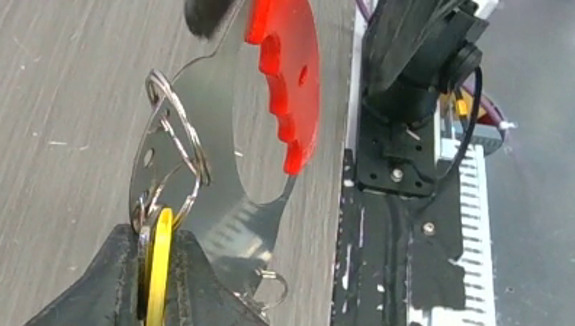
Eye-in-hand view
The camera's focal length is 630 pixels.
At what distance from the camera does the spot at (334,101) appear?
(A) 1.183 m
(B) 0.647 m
B
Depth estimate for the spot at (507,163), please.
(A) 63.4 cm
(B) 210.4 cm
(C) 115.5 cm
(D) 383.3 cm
A
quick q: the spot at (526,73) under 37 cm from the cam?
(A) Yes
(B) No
B
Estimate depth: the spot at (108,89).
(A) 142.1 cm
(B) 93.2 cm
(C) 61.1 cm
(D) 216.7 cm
C
